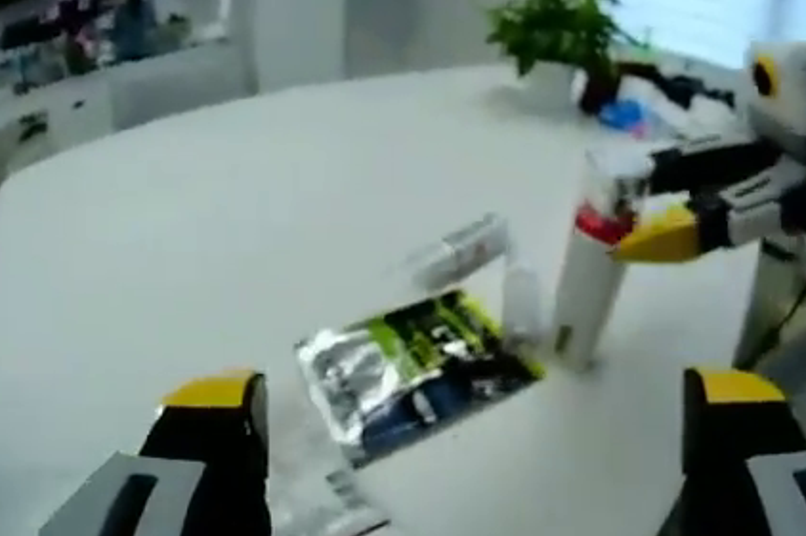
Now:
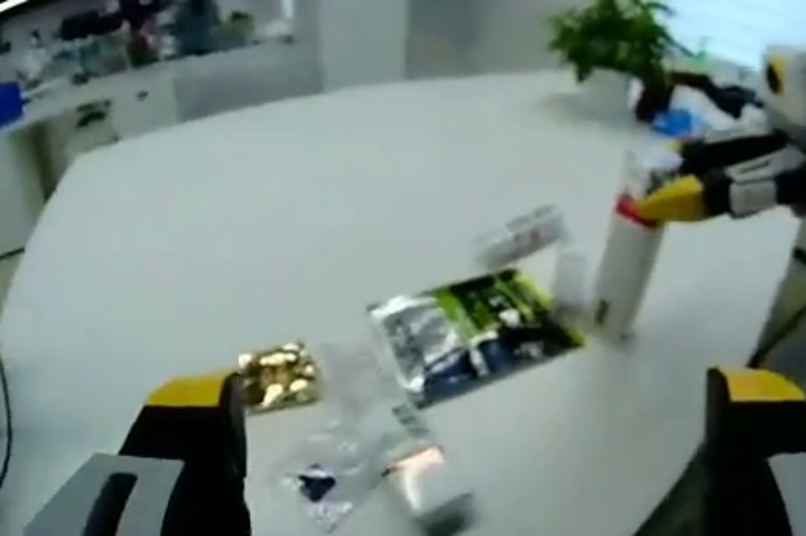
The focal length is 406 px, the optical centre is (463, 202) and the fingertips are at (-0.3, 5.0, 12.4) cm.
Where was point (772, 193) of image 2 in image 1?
[776, 218]
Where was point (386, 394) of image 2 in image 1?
[317, 456]
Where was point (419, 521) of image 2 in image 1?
out of view
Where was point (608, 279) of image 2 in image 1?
[568, 300]
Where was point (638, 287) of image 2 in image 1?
[603, 306]
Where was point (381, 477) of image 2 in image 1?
out of view
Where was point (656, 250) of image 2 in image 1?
[620, 265]
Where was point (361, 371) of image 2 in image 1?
[291, 425]
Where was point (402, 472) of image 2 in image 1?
out of view
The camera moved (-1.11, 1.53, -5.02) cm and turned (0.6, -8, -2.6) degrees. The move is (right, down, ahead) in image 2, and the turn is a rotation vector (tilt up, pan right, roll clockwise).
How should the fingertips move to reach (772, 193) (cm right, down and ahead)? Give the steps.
Match in image 1: (776, 218)
Lens distortion: too large to triangulate
Depth by eye ≈ 19.8 cm
Right of the camera ≈ 19.2 cm
Down from the camera ≈ -0.6 cm
From the fingertips = (right, down, depth) − fingertips = (19.2, -0.6, 19.8) − (-0.3, 5.0, 12.4) = (19.5, -5.6, 7.4) cm
Would closing now pinch that exact spot? no
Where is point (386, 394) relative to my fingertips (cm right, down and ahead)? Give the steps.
Match in image 1: (317, 456)
Lens distortion: too large to triangulate
Depth by eye ≈ 24.2 cm
Right of the camera ≈ -5.0 cm
Down from the camera ≈ 12.6 cm
From the fingertips = (right, down, depth) − fingertips = (-5.0, 12.6, 24.2) − (-0.3, 5.0, 12.4) = (-4.7, 7.6, 11.8) cm
Would closing now pinch that exact spot? no
